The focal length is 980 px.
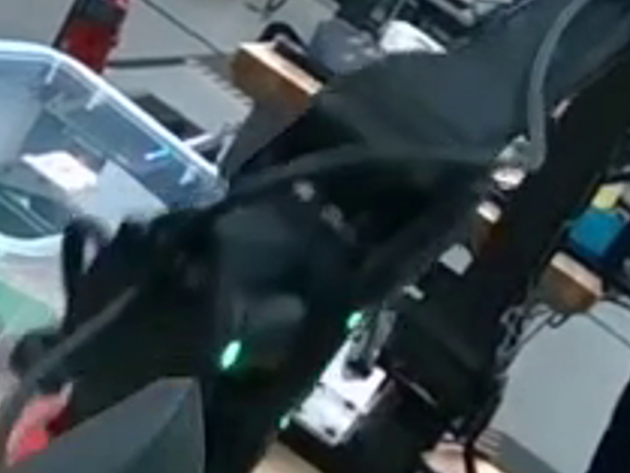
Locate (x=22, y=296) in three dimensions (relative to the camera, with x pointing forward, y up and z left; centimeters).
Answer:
(47.9, -2.9, 13.9)

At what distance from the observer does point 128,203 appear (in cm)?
68.9

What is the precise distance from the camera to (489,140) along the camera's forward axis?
1.269ft

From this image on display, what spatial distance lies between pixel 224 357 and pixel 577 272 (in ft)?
4.69

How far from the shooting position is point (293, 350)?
1.267 ft

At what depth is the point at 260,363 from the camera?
37.2 cm

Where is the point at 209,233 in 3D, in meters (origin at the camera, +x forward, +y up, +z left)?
(0.338, 0.001, 0.035)

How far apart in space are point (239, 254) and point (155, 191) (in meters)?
0.35

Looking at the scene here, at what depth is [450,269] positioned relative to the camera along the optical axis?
660mm

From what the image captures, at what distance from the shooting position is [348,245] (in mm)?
372

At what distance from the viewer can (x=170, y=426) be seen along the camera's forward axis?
9.3cm

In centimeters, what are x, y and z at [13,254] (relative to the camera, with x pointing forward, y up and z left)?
(44.4, -0.8, 13.3)

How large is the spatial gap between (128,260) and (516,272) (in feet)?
1.13

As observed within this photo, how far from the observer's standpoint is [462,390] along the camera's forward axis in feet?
2.16

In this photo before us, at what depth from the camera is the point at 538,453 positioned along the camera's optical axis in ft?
10.18

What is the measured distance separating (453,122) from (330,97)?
0.05 metres
